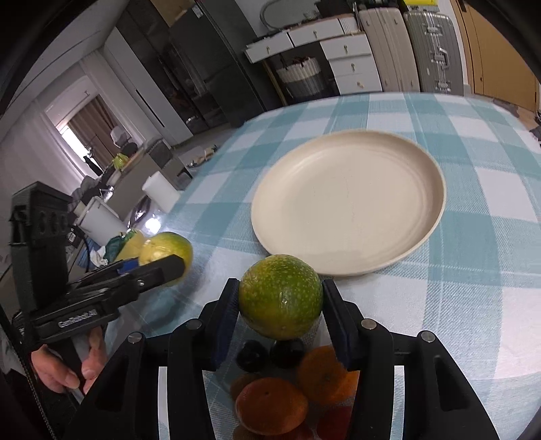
**Tell me how far into the scene the greener speckled fruit at column 281, row 296 sits, measured from the camera.**
Approximately 9.4 cm

**Tell me how far into the scene pixel column 251, row 75 sits, measured from the camera.**
Approximately 161.7 cm

**Tell me how far into the scene pixel column 236, row 239 sits, measured from the camera.**
Approximately 24.3 cm

